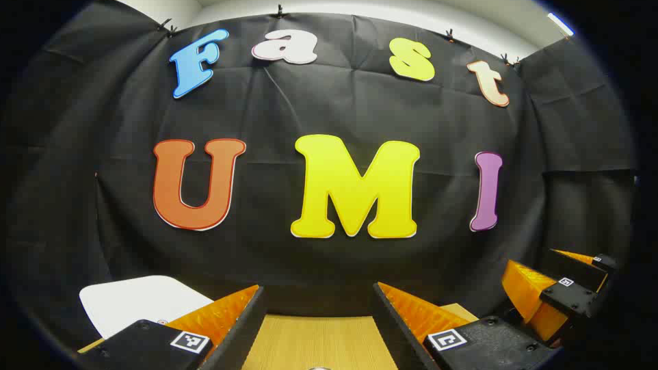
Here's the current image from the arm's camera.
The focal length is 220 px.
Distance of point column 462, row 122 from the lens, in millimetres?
about 592 mm
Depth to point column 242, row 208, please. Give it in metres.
about 0.518 m
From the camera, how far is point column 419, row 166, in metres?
about 0.560 m
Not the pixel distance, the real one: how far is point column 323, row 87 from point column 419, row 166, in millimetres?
about 370 mm
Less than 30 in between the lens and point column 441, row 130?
yes
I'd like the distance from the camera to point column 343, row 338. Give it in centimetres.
about 46.0 cm
